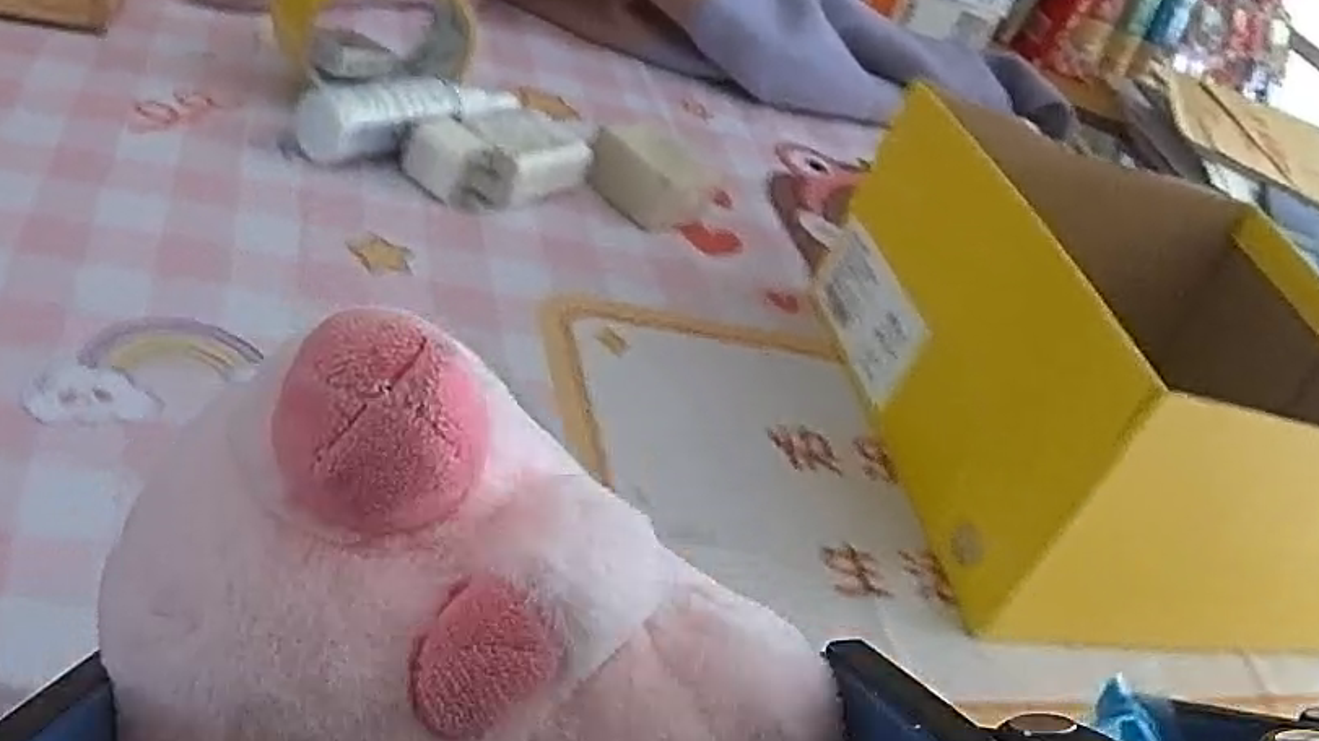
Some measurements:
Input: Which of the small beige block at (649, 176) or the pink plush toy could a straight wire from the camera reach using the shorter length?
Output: the pink plush toy
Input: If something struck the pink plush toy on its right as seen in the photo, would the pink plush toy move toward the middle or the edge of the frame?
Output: the edge
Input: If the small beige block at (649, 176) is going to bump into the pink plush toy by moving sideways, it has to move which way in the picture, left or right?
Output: left
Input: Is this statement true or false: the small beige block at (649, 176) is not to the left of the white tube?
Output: true
